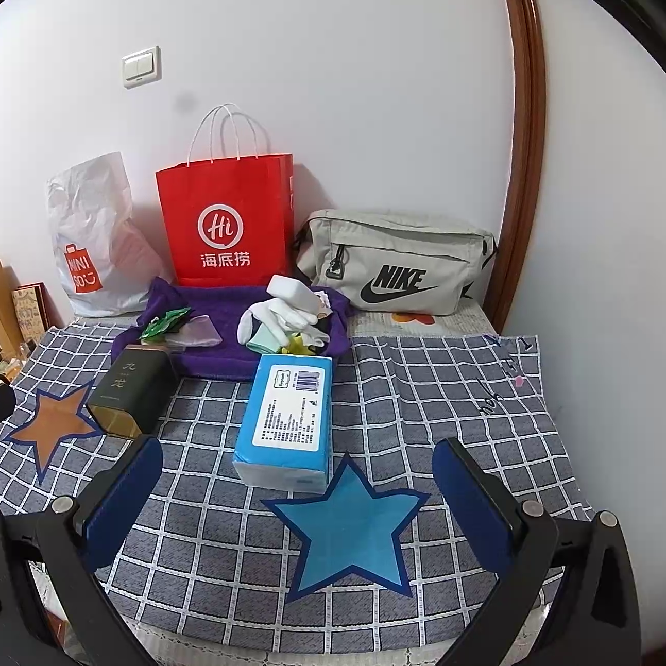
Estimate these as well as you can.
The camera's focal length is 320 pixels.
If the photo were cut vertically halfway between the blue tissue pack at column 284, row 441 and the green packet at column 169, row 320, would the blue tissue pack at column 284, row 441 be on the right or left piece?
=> Right.
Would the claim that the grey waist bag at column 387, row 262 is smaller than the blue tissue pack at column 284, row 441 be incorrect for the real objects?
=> Yes.
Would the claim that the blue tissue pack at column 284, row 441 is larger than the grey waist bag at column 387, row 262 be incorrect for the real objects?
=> Yes.
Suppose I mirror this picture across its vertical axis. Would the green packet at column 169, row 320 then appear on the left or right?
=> Right.
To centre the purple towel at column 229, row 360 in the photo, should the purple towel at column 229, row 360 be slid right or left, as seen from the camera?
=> Right.
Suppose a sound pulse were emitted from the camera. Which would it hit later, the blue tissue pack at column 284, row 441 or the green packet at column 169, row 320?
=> The green packet.
